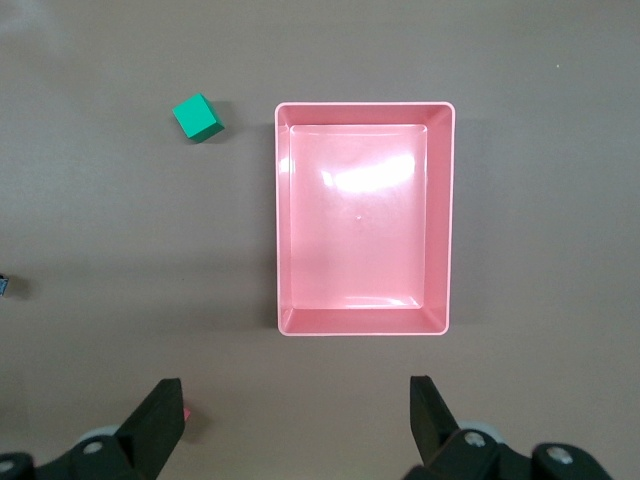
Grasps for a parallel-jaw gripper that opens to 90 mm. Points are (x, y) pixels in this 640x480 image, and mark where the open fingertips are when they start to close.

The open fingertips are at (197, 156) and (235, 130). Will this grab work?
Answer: No

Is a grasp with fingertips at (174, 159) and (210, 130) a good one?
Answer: No

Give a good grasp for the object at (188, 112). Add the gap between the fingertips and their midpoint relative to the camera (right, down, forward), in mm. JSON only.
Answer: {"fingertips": [[181, 131], [220, 108]], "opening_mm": 71, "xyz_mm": [-186, -187, 590]}

